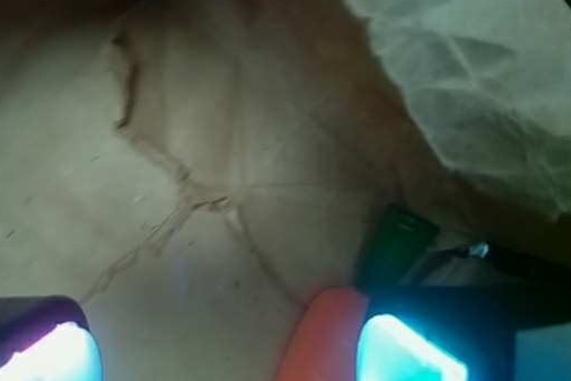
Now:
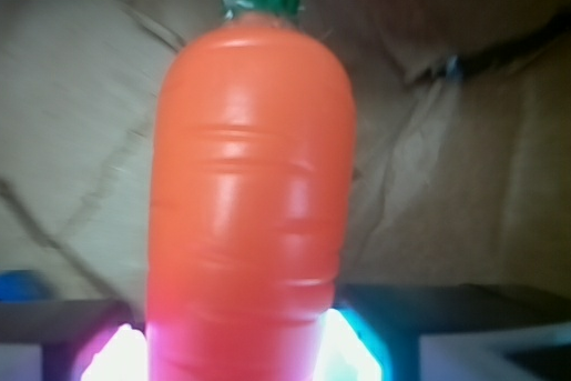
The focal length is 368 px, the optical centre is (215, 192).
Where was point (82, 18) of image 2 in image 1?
[54, 100]
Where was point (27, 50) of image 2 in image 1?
out of view
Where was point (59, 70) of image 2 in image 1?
[16, 163]
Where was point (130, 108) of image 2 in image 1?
[104, 224]
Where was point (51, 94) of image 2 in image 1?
[2, 193]
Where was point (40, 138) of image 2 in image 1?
out of view
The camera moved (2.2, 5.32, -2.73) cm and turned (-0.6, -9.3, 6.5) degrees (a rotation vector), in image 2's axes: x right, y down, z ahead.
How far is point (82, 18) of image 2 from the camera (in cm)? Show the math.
In image 1: (54, 100)
Lens distortion: small
Without the rotation = (54, 100) rotated by (0.6, 9.3, -6.5) degrees = (112, 116)
Shift in y = 116 - 18 = 98 px
Pixels from centre = 116 - 192 = -76 px
Depth = (focal length * move down - pixels from centre * move ahead) / shift = (368 * 5.32 - (-76) * (-2.73)) / 98 = (1957.76 - 207.48) / 98 = 1750.28 / 98 = 17.9 cm
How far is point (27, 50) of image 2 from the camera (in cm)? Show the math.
In image 1: out of view, so can't triangulate
Depth: about 17.3 cm
